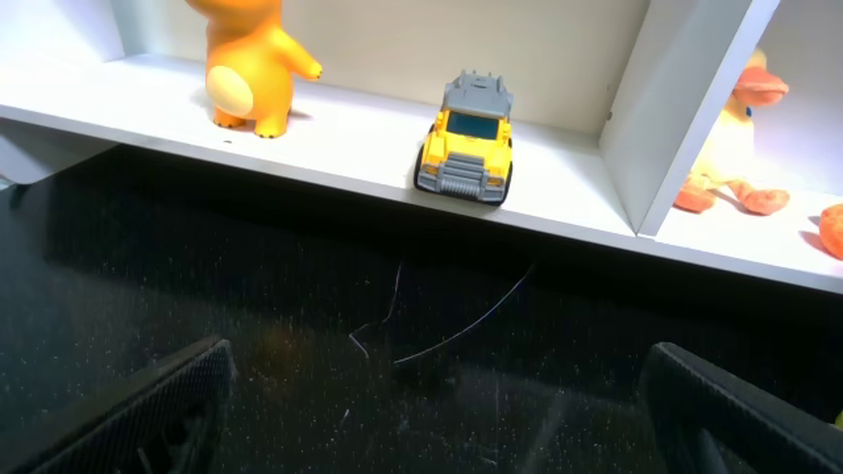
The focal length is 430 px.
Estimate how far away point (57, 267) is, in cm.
32.9
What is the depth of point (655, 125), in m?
0.29
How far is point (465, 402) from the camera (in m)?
0.27
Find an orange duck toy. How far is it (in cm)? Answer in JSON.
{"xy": [250, 65], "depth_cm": 30.7}
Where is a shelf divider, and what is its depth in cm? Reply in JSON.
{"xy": [685, 104], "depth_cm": 25.6}
